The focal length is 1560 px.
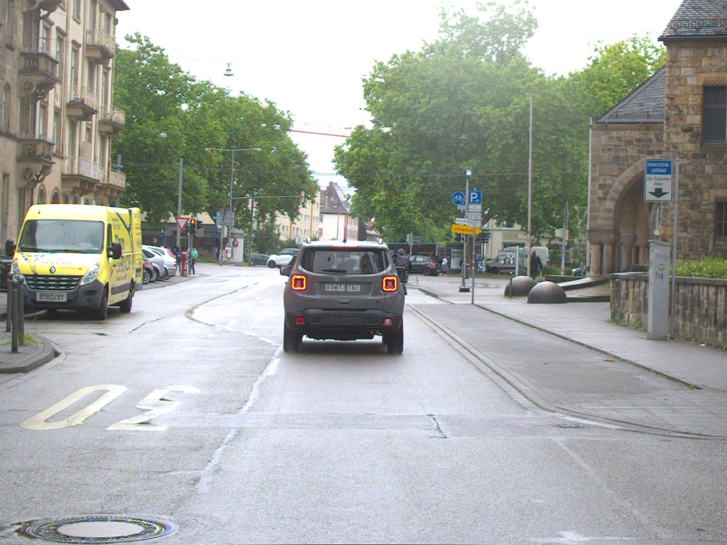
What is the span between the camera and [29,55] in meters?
65.0

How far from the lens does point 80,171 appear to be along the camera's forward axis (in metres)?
76.7

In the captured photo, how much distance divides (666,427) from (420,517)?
5762 mm

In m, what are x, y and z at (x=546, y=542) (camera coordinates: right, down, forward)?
(0.96, 1.41, 8.17)

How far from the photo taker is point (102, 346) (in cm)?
2388

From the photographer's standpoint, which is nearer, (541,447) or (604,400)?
(541,447)

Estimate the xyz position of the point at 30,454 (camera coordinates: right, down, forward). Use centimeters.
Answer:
(-252, 137, 1178)

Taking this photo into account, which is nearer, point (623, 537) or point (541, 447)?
point (623, 537)

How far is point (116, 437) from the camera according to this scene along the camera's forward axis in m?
13.0

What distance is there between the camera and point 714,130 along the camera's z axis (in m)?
38.0

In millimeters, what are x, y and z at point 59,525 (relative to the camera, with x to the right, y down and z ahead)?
(-1702, 1407, 8708)

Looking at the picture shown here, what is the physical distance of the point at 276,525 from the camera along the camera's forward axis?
8569mm

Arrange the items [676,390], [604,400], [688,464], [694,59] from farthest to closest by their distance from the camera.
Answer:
[694,59] > [676,390] > [604,400] > [688,464]

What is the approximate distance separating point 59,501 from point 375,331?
13045 millimetres

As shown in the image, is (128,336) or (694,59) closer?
(128,336)

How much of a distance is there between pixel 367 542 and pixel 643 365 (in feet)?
45.8

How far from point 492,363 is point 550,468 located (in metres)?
10.7

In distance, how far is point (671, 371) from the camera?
66.3ft

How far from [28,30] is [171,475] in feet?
186

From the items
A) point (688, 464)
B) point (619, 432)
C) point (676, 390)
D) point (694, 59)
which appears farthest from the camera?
point (694, 59)

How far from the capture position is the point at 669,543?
8.10 metres

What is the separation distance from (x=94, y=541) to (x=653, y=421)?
751 centimetres

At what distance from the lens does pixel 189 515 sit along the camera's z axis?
899 cm
